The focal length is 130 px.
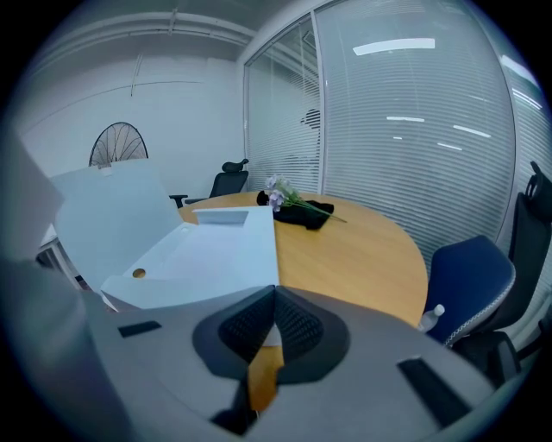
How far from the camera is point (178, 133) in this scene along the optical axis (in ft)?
3.757

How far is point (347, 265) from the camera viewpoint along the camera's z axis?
0.226 m

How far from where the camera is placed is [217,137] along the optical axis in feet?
4.596

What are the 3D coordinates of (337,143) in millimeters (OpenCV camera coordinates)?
(381, -496, 704)

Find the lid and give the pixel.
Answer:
(112,212)

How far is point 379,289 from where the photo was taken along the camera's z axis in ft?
0.541

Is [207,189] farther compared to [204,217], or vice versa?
[207,189]

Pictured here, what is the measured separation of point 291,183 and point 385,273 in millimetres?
997

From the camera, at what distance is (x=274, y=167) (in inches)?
47.82

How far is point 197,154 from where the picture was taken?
53.08 inches

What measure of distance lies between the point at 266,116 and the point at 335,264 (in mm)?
1477

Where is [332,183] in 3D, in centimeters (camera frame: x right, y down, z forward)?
(37.1, -26.1, 81.5)

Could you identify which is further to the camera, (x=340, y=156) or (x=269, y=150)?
(x=269, y=150)

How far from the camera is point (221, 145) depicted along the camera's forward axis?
4.774 ft

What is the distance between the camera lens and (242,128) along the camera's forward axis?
1.484 meters

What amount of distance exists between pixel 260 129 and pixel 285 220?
132.4 centimetres

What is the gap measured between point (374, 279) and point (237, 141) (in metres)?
1.922

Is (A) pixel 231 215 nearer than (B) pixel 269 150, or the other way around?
(A) pixel 231 215
